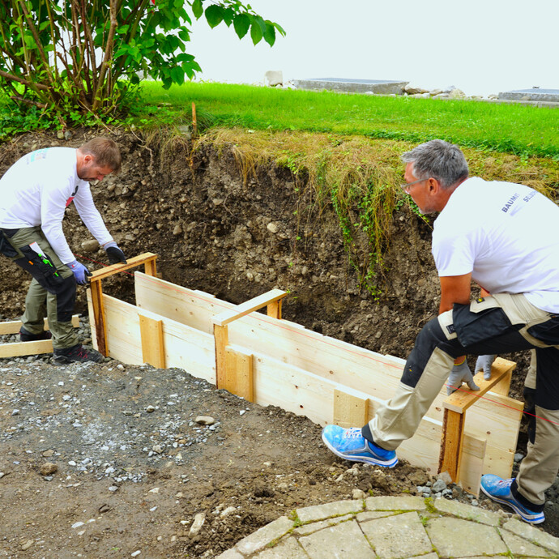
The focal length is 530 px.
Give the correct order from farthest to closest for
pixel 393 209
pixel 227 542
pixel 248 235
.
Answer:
pixel 248 235, pixel 393 209, pixel 227 542

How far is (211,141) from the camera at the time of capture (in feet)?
17.4

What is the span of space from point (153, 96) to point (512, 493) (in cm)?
637

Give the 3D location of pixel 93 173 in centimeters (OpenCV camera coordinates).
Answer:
(-142, -81, 400)

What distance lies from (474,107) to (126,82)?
4.26 metres

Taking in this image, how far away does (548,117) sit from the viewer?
5.68 m

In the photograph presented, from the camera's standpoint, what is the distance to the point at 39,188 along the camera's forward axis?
399 cm

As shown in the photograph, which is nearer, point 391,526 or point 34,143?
point 391,526

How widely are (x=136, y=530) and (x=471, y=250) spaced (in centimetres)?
205

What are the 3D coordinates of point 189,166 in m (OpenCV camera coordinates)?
(-0.93, -1.16, 5.39)

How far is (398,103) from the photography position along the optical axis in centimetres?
715

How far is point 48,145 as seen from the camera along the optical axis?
5.53 m

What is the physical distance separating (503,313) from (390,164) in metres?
2.25

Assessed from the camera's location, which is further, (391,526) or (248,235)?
(248,235)

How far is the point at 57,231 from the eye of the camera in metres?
4.02

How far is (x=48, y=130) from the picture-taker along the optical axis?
5.70 meters

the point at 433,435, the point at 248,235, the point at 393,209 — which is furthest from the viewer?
the point at 248,235

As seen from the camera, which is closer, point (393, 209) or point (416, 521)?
point (416, 521)

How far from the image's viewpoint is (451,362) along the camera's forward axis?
8.64 feet

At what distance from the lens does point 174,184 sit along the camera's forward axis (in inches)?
215

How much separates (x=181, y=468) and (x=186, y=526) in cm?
52

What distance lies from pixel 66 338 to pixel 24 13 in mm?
3309

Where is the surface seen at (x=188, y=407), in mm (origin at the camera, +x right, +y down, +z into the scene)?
(-630, 882, 3629)
